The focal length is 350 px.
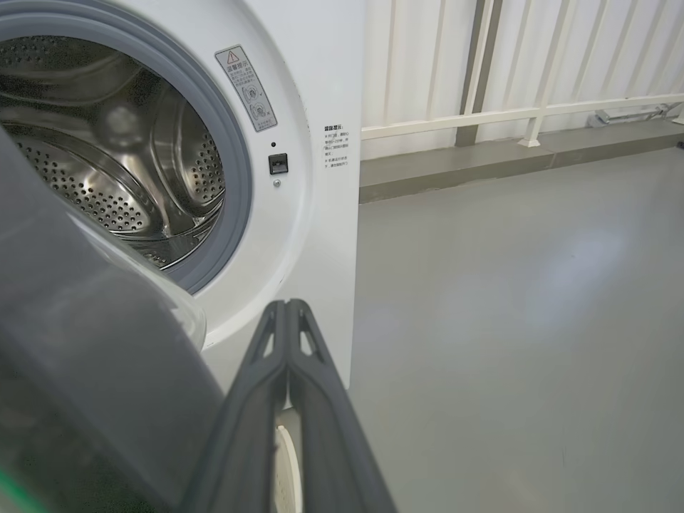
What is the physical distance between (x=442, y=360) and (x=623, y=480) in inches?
12.34

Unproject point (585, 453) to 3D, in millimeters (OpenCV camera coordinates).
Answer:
(385, 313, 599)

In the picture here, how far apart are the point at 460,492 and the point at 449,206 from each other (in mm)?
942

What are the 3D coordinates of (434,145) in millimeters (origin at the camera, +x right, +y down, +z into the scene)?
(419, -503, 1650)

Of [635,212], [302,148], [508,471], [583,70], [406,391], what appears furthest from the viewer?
[583,70]

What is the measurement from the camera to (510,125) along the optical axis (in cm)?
164.2

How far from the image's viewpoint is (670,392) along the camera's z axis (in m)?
0.70

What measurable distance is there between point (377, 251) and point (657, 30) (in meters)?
1.64

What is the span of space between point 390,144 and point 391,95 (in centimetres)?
26.3

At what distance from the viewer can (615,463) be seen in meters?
0.59

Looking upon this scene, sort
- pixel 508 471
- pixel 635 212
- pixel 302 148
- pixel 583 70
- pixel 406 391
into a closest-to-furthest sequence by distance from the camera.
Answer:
pixel 302 148 < pixel 508 471 < pixel 406 391 < pixel 635 212 < pixel 583 70

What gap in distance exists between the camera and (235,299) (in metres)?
0.45

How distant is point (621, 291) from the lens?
937 mm

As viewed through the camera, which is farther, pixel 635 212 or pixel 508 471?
pixel 635 212

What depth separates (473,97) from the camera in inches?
58.06

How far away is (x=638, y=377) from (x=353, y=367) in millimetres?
542

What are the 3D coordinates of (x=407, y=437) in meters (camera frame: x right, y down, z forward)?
(0.107, 0.302, 0.606)

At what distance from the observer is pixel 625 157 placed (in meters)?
1.69

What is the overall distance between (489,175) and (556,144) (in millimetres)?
356

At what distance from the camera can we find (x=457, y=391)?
684 mm

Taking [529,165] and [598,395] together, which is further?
[529,165]

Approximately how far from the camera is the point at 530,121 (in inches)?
62.28
